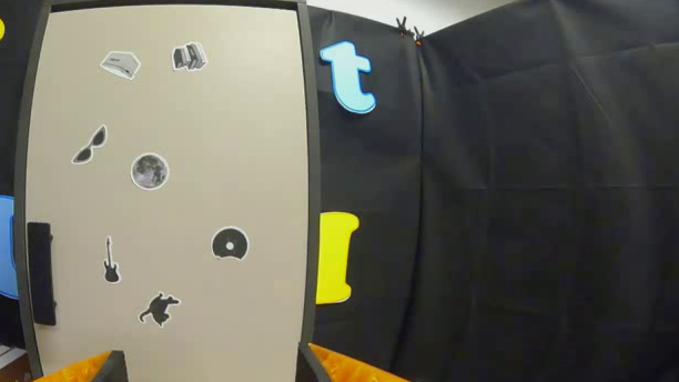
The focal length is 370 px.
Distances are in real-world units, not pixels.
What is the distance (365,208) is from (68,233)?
892 mm

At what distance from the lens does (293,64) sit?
45.6 centimetres

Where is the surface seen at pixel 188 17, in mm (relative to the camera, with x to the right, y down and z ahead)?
(-187, -278, 406)

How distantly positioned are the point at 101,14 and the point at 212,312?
49.0 cm

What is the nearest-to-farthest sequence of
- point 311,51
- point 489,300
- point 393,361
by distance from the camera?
point 311,51 → point 489,300 → point 393,361

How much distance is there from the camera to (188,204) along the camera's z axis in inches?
15.46

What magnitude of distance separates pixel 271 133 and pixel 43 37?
0.364m

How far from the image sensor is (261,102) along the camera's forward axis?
1.426 feet

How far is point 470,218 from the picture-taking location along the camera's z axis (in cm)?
97.9

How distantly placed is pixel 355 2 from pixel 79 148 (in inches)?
64.95

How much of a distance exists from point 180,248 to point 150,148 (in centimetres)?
14.4

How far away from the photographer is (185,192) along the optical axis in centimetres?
39.2

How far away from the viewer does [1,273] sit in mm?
555

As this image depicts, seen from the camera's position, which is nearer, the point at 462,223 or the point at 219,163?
the point at 219,163

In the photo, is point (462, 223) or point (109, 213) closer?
point (109, 213)

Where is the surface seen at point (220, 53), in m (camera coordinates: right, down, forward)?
(-0.145, -0.208, 0.420)

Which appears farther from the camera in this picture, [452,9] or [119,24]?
[452,9]

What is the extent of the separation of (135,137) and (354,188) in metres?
0.800

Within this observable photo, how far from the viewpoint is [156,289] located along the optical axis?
0.370 m

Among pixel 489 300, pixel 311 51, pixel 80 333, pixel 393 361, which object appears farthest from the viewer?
pixel 393 361

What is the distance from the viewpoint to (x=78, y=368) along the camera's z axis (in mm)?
98

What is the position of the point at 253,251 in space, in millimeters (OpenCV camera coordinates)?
(-103, 84, 420)

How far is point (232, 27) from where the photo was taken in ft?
1.410
